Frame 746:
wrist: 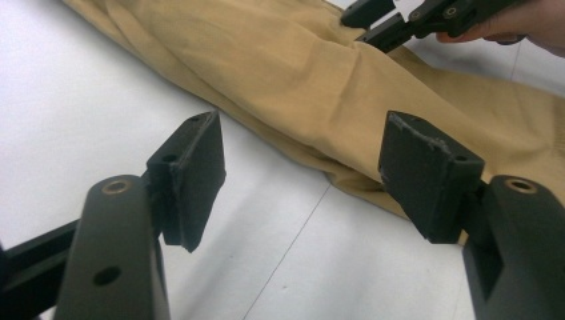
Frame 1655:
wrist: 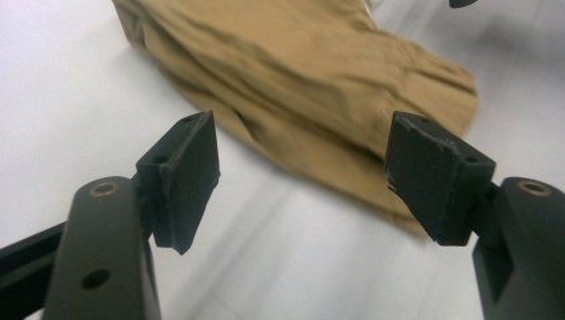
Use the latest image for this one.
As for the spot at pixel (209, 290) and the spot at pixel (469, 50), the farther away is the spot at pixel (469, 50).
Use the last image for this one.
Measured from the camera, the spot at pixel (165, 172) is 7.3cm away.
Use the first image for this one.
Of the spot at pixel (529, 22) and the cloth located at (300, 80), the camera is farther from the spot at pixel (529, 22).
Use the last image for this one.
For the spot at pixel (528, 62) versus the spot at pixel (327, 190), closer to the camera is the spot at pixel (327, 190).
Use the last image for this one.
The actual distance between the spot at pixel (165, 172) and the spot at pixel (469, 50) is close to 28.8cm.
